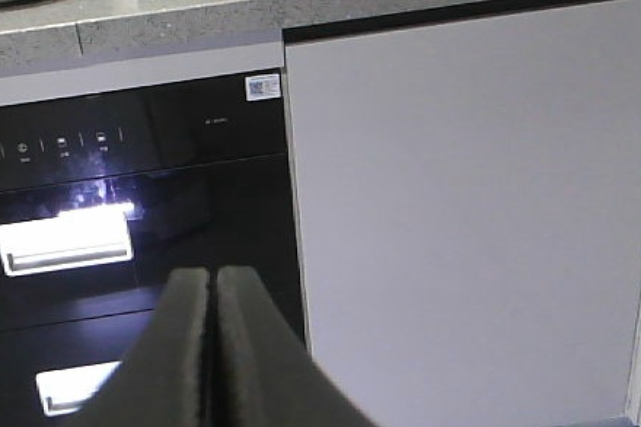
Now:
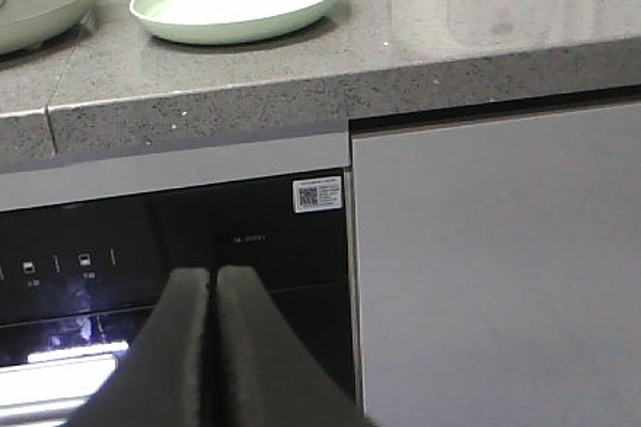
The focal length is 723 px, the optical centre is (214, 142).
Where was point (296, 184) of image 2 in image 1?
[247, 79]
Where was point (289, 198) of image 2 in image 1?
[242, 90]
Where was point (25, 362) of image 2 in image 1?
[58, 215]
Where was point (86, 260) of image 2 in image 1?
[102, 136]
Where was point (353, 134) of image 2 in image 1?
[287, 43]
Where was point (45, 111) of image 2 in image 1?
[75, 24]
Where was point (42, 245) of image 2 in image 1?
[71, 125]
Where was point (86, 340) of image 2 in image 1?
[102, 198]
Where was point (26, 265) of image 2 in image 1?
[60, 141]
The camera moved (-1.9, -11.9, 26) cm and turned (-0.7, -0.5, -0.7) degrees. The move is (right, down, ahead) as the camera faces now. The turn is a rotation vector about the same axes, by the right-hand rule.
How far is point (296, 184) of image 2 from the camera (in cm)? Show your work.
In image 1: (247, 79)
Lens distortion: small
With the camera's turn undone = (247, 79) rotated by (0.7, 0.5, 0.7) degrees = (254, 71)
Shift in y = 71 - 184 = -113 px
Pixels from centre = 71 - 142 = -71 px
Depth = (focal length * move down - pixels from centre * move ahead) / shift = (723 * (-11.9) - (-71) * 26) / (-113) = (-8603.7 - (-1846)) / (-113) = -6757.7 / (-113) = 59.8 cm
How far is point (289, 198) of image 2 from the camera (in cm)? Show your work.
In image 1: (242, 90)
Lens distortion: small
With the camera's turn undone = (242, 90) rotated by (0.7, 0.5, 0.7) degrees = (249, 81)
Shift in y = 81 - 198 = -117 px
Pixels from centre = 81 - 142 = -61 px
Depth = (focal length * move down - pixels from centre * move ahead) / shift = (723 * (-11.9) - (-61) * 26) / (-117) = (-8603.7 - (-1586)) / (-117) = -7017.7 / (-117) = 60.0 cm
